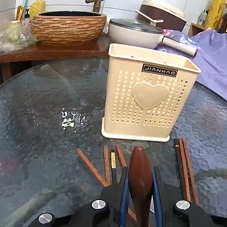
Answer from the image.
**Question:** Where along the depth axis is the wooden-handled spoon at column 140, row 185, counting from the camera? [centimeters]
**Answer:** 9.5 cm

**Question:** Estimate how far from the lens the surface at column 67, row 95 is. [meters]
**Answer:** 0.430 m

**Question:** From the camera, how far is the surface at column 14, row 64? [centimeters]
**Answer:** 72.1 cm

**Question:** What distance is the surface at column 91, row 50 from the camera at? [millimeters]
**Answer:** 744 mm

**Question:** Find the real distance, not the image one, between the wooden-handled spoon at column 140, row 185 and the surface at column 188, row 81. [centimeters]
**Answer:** 20.8 cm

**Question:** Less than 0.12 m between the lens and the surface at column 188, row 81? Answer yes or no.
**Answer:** no

